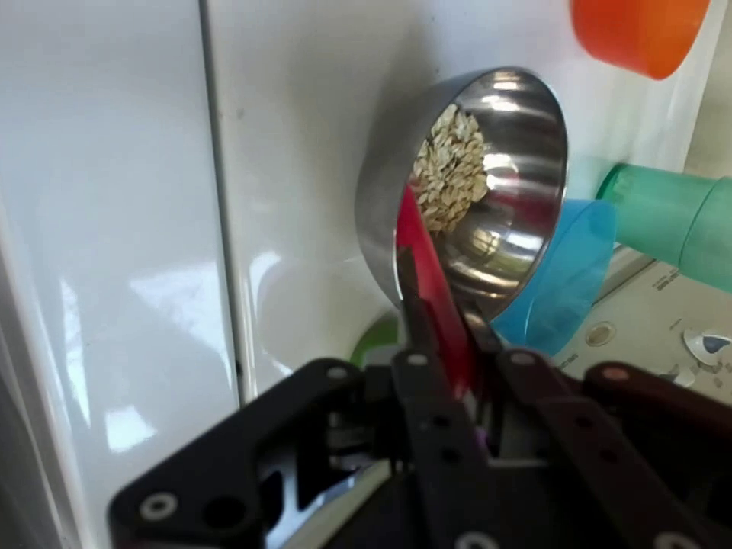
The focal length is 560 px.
Which of point x=242, y=478 and point x=153, y=258 is at the greater distance from the camera? Reply in plain English. Point x=153, y=258, I'd say.
From the camera's point of view, which is nearer: point x=505, y=216 or point x=199, y=294? Reply in plain English. The closer one is point x=199, y=294.
Taking 230 millimeters as the threshold, is point x=546, y=370 beyond it from the camera? (Y/N) N
Work out which of point x=289, y=453 and point x=191, y=116 is closer to the camera. Reply in plain English. That would be point x=289, y=453.
Straight-line distance, point x=242, y=478 to point x=546, y=370? Reply in plain English. Approximately 72 millimeters.
